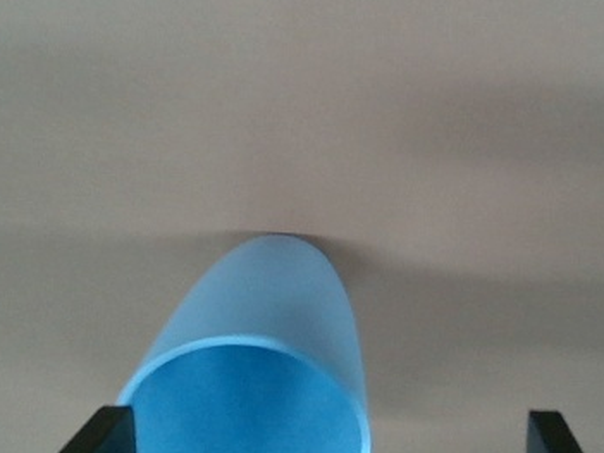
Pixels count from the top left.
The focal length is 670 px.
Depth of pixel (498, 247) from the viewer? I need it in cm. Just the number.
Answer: 28.7
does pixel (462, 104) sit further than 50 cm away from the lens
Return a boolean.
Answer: False
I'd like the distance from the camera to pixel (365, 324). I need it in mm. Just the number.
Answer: 310
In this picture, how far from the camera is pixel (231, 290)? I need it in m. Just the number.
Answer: 0.232
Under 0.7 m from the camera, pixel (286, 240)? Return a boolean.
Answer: True
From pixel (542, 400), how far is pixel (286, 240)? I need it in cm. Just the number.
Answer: 14.7
